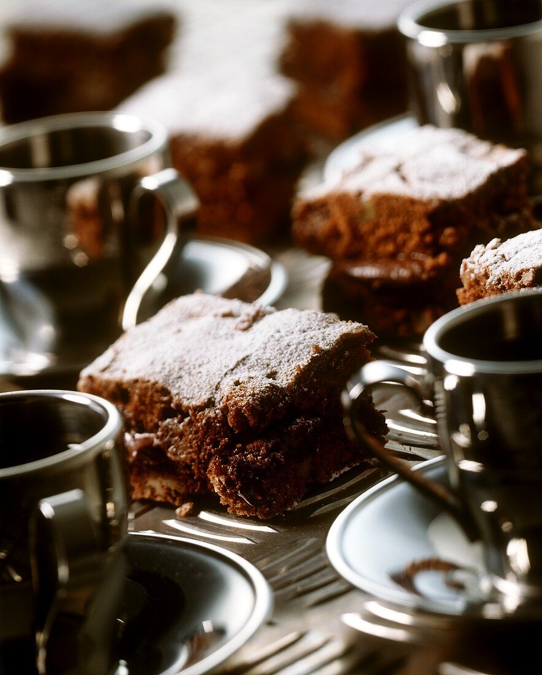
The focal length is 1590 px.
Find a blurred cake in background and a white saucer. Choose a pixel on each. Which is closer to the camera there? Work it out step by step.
Blurred cake in background: at (412, 224), depth ≈ 43.7 cm
White saucer: at (409, 548), depth ≈ 32.7 cm
Depths: 32.7 < 43.7
Closer: white saucer
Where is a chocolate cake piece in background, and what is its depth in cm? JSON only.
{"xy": [236, 402], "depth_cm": 36.9}
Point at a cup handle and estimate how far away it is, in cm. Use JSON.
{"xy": [380, 451], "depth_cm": 32.3}
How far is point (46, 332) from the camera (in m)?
0.48
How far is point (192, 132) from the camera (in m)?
0.57
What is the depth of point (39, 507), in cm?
31.6
